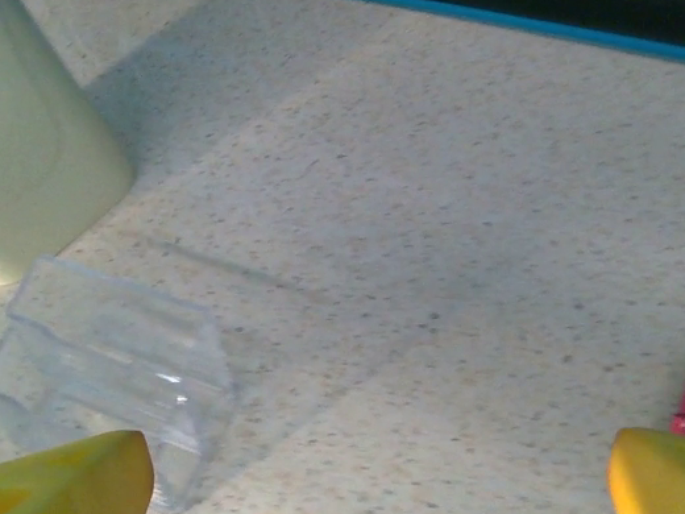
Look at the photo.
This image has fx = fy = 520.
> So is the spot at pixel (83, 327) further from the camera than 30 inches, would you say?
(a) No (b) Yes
(a)
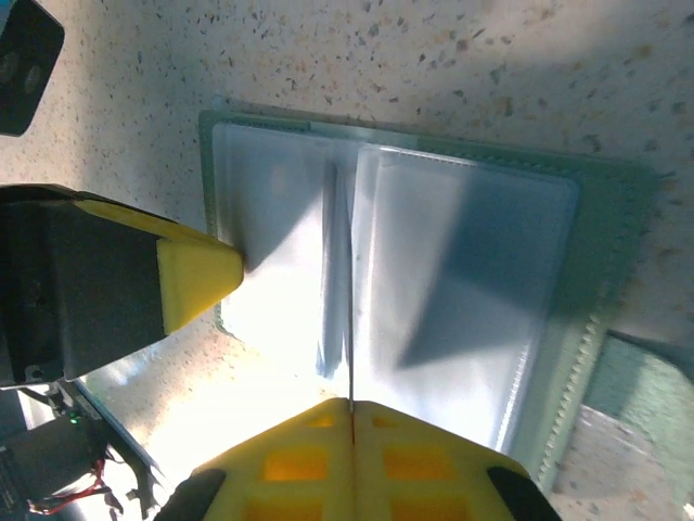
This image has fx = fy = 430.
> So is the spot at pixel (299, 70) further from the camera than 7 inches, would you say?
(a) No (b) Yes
(a)
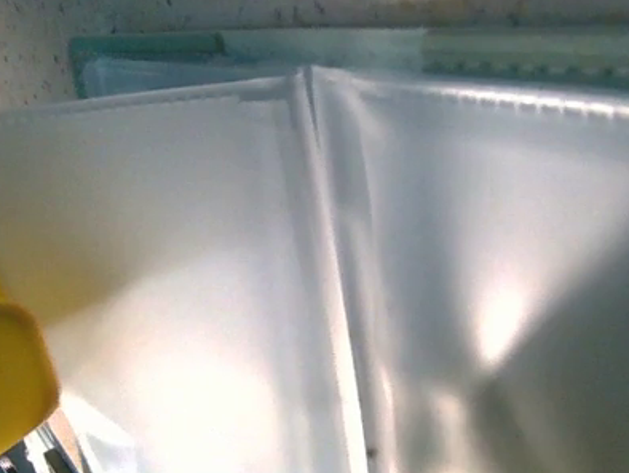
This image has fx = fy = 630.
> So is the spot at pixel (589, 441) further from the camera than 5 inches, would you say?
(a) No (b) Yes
(a)
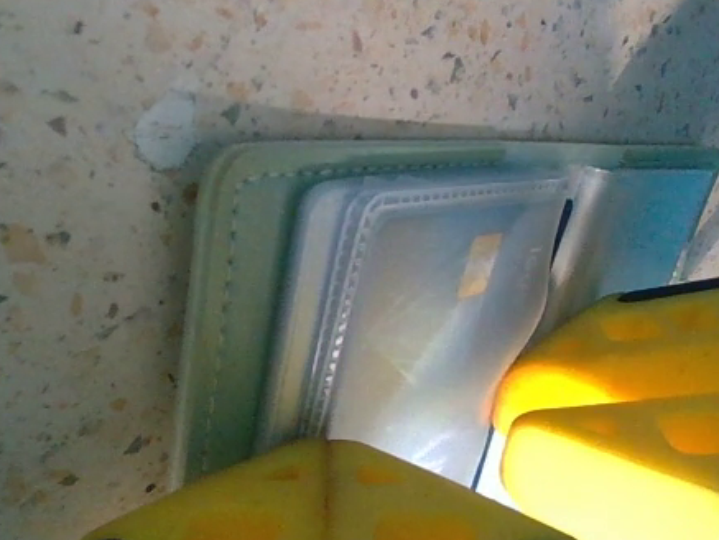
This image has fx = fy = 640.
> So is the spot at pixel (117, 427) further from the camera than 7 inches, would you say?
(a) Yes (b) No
(b)
